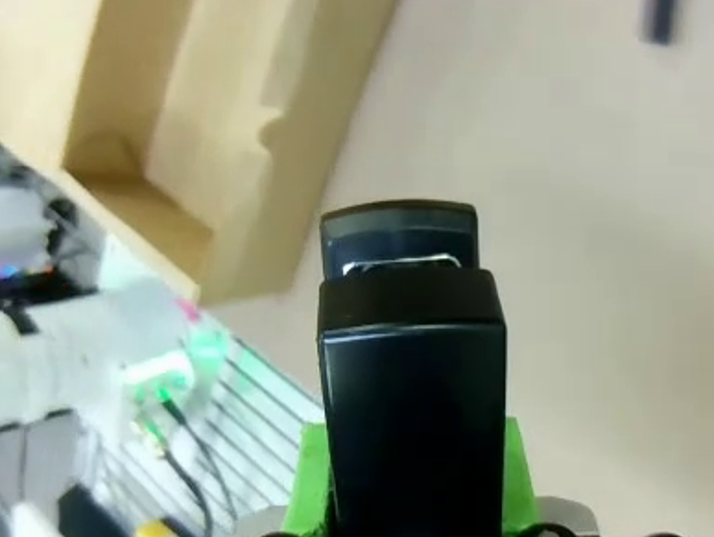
How far does the camera sit from the surface at (x=406, y=364)? Roughly is fine.
=> About 10cm
Tell me how much more distant the surface at (x=165, y=416) is than the black stapler at (x=408, y=397). Roughly is fine.
=> About 64cm
Looking at this photo, is the surface at (x=262, y=530) or the surface at (x=456, y=185) farther from where the picture was taken?
=> The surface at (x=456, y=185)
In this photo, does the surface at (x=58, y=473) lie less than 100cm from the point the shot was taken from?
=> No
Check: the surface at (x=600, y=168) nearer than 58cm to camera?
=> Yes
